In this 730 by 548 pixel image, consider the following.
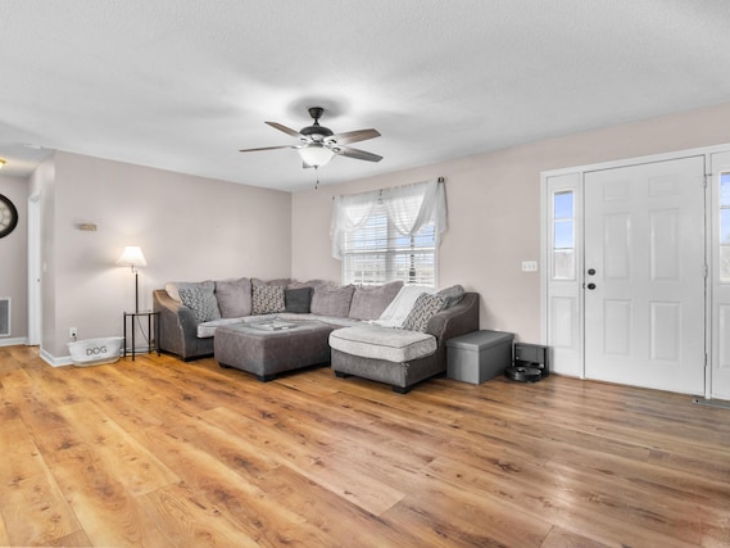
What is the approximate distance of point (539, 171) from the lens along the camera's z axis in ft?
14.0

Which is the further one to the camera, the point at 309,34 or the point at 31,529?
the point at 309,34

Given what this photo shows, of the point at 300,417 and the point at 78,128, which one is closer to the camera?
the point at 300,417

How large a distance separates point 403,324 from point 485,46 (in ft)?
8.65

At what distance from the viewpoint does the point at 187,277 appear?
5542 mm

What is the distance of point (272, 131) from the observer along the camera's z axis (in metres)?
3.83

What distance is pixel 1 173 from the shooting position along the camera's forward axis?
5.36m

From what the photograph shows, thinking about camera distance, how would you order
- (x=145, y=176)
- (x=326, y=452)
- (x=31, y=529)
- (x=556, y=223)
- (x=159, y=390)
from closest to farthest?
(x=31, y=529) < (x=326, y=452) < (x=159, y=390) < (x=556, y=223) < (x=145, y=176)

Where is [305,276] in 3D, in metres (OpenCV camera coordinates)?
(-0.97, 0.04, 6.66)

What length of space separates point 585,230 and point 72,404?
4.72 m

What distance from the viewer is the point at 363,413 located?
3.05m

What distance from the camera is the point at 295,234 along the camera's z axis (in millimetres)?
6821

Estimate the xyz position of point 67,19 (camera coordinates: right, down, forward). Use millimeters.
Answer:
(-1553, -1324, 2078)

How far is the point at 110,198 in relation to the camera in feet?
15.8

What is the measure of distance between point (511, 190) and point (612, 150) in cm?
96

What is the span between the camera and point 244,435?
2611mm

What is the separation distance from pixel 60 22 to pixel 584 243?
4.30 m

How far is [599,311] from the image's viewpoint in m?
3.95

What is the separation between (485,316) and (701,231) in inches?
79.3

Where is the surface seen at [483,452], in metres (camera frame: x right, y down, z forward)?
(0.69, 1.04, 2.42)

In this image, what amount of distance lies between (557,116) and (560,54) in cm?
112

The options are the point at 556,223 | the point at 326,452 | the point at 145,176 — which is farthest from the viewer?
the point at 145,176

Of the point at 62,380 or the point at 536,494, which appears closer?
the point at 536,494
